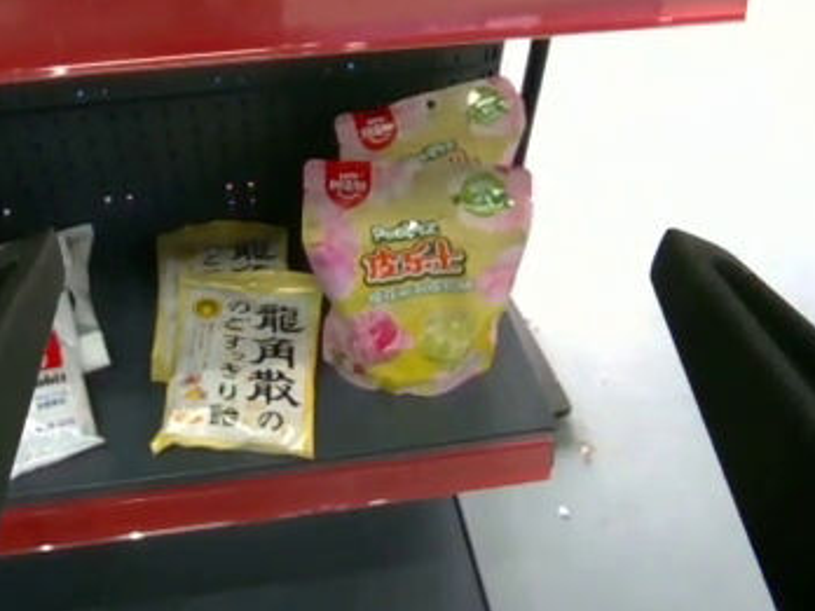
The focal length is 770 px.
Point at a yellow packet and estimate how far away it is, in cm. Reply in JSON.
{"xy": [242, 340], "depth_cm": 69.1}
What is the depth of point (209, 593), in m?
0.98
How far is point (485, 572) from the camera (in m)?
1.16
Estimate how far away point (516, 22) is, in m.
0.34
